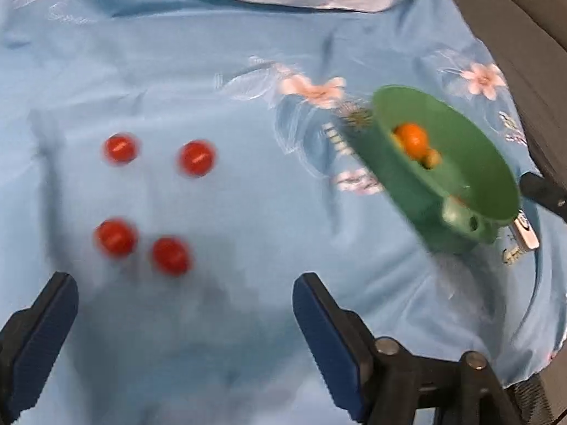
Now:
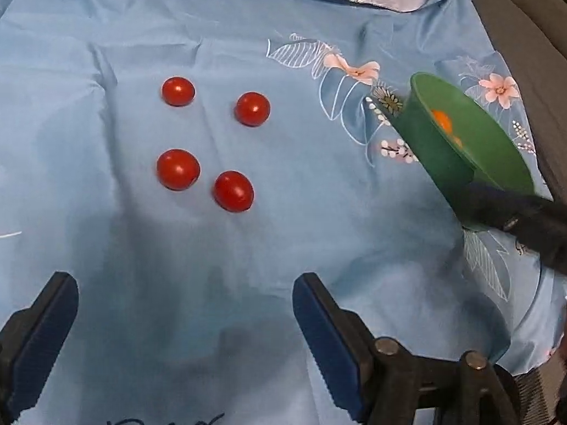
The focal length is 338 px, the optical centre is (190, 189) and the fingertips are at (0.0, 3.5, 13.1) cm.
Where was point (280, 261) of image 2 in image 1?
[226, 319]
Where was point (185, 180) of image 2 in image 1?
[125, 247]
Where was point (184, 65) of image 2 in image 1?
[130, 116]
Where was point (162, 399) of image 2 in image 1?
out of view
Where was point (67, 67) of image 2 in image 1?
[11, 138]
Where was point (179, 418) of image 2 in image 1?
out of view
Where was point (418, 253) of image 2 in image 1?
[385, 291]
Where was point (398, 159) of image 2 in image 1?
[359, 191]
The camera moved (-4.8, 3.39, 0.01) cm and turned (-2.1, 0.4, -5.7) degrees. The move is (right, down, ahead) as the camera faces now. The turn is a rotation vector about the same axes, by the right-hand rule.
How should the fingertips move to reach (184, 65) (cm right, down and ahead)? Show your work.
Same point in image 1: (130, 116)
Lens distortion: small
Corrected for the turn = (130, 116) rotated by (2.1, -0.4, 5.7) degrees = (135, 97)
Parallax in x = 135 − 184 = -49 px
Pixels from centre = 135 − 190 = -55 px
Depth = (focal length × move right − pixels from centre × move ahead) / parallax = (338 × (-4.8) − (-55) × 0.01) / (-49) = (-1622.4 − (-0.55)) / (-49) = -1621.85 / (-49) = 33.1 cm
Right of the camera ≈ -0.5 cm
Down from the camera ≈ -12.7 cm
From the fingertips = (right, down, depth) − fingertips = (-0.5, -12.7, 33.1) − (0.0, 3.5, 13.1) = (-0.5, -16.2, 20.0) cm
Between the fingers? no
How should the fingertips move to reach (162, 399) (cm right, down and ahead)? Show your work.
Same point in image 1: out of view, so can't triangulate
Depth by eye ≈ 14.6 cm
Right of the camera ≈ -1.4 cm
Down from the camera ≈ 10.6 cm
From the fingertips = (right, down, depth) − fingertips = (-1.4, 10.6, 14.6) − (0.0, 3.5, 13.1) = (-1.4, 7.1, 1.5) cm
Between the fingers? no
